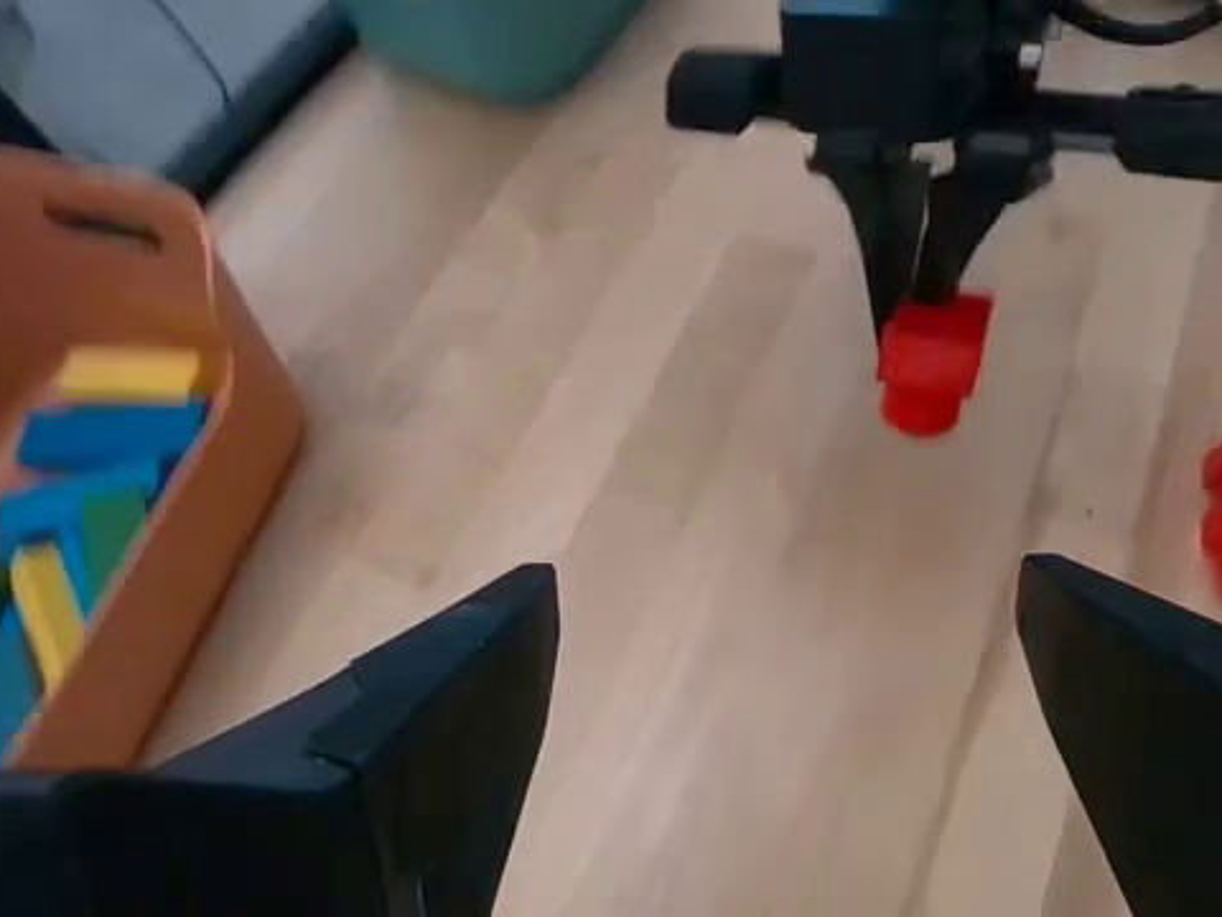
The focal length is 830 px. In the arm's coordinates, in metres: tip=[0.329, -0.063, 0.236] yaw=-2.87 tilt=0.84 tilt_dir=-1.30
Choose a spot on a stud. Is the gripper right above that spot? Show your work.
Stud: pixel (922, 413)
Where the gripper would land: (728, 805)
Error right in the image ~ 0.066 m
Error up in the image ~ 0.117 m
Image right, in the arm's axes = (cos(yaw), sin(yaw)) = (cos(-2.87), sin(-2.87)) = (-0.963, -0.268)
Image up, in the arm's axes = (-sin(yaw), cos(yaw)) = (0.268, -0.963)
Move = error right * image right + error up * image up = 0.066 * (-0.963, -0.268) + 0.117 * (0.268, -0.963) = (-0.032, -0.130) m
Target = tip + move = (0.329, -0.063) + (-0.032, -0.130) = (0.297, -0.193) m
Distance to move = sqrt((-0.032)**2 + (-0.130)**2) = 0.134 m
Lined up (within 0.02 m)? 0.134 >= 0.02, so no
